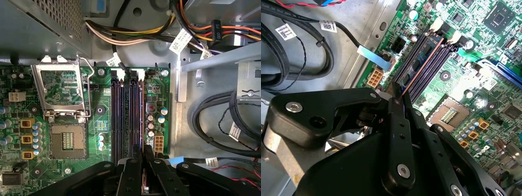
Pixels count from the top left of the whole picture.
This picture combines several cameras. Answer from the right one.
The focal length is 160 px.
If I'm looking through this camera, how far away is the thin dark ram stick @ <422, 65>, in millimeters? -> 167
depth from camera for the surface at <339, 154>
In millimeters, please. -> 66
how far apart the thin dark ram stick @ <422, 65> and the surface at <428, 54>
In millimeters, please. -> 13
How far does the camera sit from the surface at <296, 132>, in millimeters? -> 63
Please report the distance between the lens and the surface at <428, 54>. In millimeters, please. -> 163
Distance from camera: which is greater, the surface at <296, 134> or the surface at <344, 116>? -> surface at <344, 116>
